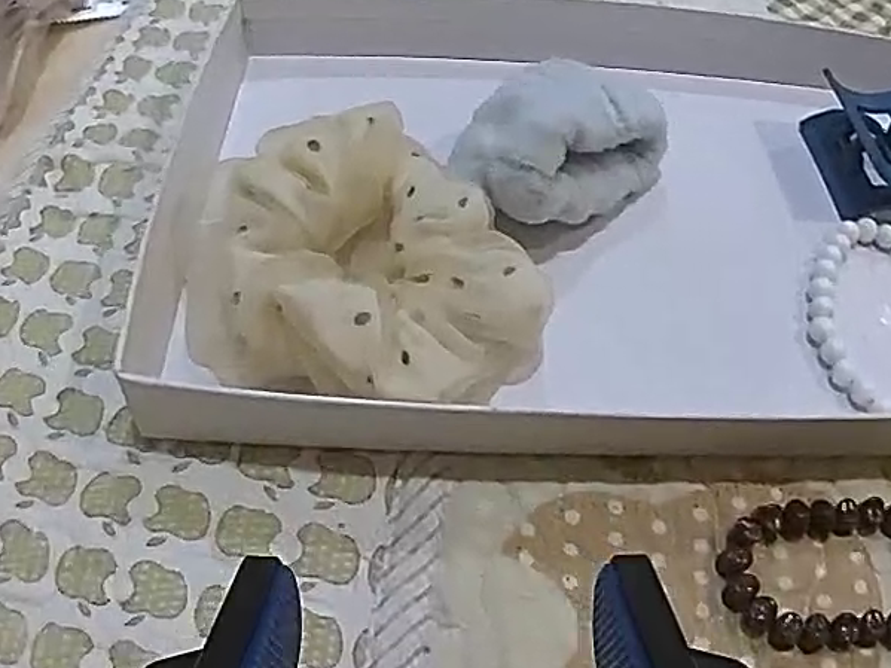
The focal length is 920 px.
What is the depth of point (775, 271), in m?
0.325
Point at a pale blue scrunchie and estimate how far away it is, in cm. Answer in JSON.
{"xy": [568, 142], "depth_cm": 29.9}
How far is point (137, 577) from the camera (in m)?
0.247
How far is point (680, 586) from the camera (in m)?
0.252
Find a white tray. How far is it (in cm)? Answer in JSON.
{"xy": [676, 331], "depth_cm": 30.6}
